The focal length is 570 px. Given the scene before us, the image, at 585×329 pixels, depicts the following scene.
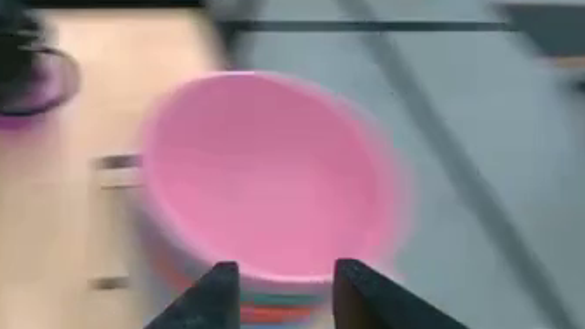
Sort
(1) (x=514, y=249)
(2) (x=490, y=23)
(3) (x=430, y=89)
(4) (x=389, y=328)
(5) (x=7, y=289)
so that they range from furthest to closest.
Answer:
1. (2) (x=490, y=23)
2. (3) (x=430, y=89)
3. (1) (x=514, y=249)
4. (5) (x=7, y=289)
5. (4) (x=389, y=328)

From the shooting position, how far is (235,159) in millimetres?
362

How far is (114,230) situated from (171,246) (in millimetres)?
319

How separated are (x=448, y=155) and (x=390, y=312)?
2.13m

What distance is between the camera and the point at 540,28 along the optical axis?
2.97 m

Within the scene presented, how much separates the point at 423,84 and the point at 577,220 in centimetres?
76.3

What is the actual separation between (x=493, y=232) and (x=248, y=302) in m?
1.81

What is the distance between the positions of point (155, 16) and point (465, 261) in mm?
1363

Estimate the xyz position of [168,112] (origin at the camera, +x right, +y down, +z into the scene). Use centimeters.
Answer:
(-7.2, -3.0, 32.0)

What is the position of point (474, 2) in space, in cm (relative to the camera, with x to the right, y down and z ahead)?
(89.9, -80.9, 297.8)

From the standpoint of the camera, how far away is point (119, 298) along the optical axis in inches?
20.24

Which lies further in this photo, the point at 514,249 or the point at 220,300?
the point at 514,249

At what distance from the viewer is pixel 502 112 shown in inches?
95.02

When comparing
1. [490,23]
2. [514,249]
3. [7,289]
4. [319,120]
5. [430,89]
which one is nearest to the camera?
[319,120]

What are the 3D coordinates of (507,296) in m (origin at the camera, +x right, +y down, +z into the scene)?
(0.649, 0.407, 1.787)

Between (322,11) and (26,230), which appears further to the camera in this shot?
(322,11)

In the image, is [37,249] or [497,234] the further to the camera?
[497,234]

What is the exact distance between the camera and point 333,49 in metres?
2.38

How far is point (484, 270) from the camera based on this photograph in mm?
1830

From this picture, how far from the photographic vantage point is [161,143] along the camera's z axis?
317 mm

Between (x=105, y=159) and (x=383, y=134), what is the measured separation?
1607 millimetres

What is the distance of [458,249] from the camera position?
185.5cm

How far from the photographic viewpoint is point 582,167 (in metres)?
2.31
